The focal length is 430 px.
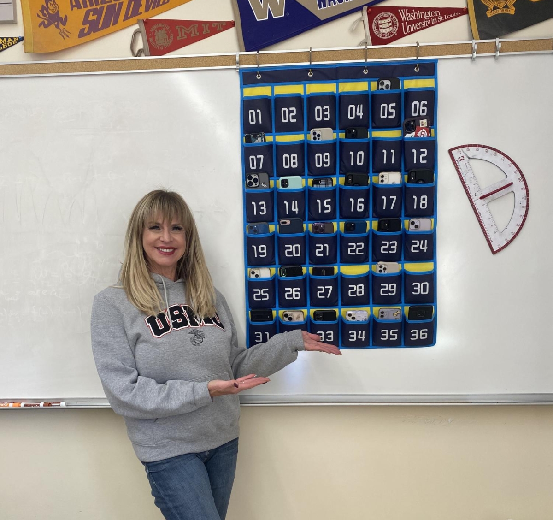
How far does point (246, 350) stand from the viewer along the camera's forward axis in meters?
1.34

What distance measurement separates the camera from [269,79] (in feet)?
4.51

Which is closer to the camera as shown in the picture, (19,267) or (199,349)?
(199,349)

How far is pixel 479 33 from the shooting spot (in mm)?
1373

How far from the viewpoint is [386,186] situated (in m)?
1.37

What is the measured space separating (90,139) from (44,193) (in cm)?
24

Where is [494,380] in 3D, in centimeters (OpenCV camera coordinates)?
(72, 40, 143)

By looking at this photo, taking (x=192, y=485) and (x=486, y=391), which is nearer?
(x=192, y=485)

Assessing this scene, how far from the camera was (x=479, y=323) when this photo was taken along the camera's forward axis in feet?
4.65

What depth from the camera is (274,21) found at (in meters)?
1.39

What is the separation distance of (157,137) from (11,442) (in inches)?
46.8

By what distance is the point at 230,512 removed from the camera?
1513 millimetres

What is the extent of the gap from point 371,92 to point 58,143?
1.03 metres

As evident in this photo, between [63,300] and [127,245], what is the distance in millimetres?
417

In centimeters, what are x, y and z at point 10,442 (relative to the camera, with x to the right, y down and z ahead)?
(-94, 64, 152)

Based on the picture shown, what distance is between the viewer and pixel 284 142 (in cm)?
137

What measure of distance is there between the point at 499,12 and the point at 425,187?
2.00 ft

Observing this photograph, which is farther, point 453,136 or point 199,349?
point 453,136

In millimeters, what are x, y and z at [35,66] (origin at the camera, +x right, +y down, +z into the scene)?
(-786, -632, 1405)

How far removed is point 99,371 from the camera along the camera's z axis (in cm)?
109

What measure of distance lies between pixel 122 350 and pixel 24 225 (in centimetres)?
66
